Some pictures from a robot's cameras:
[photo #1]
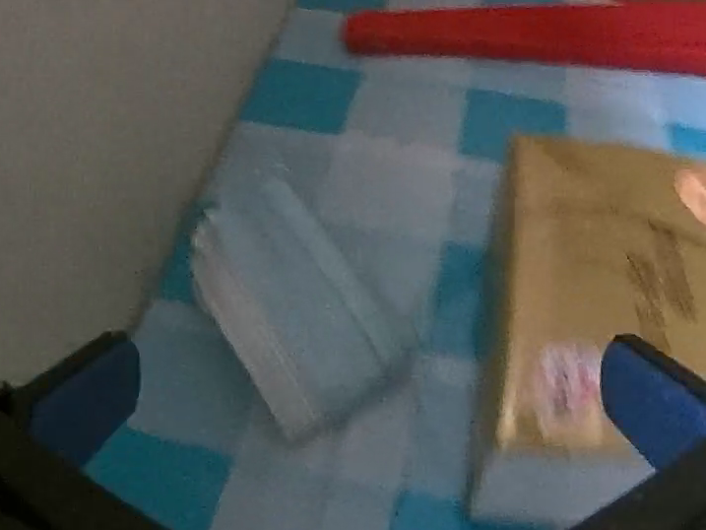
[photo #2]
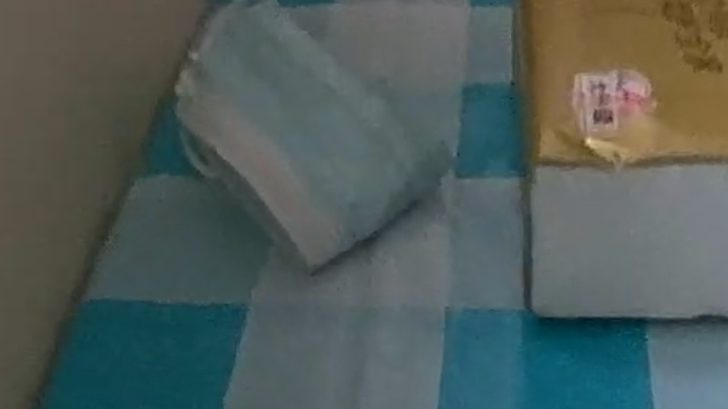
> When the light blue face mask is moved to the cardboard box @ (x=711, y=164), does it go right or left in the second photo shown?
right
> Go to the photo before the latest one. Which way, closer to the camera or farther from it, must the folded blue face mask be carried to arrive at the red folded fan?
farther
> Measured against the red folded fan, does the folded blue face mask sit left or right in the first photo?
left
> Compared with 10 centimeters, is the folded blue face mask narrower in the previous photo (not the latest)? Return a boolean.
true
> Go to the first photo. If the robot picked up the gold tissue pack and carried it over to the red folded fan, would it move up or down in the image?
up
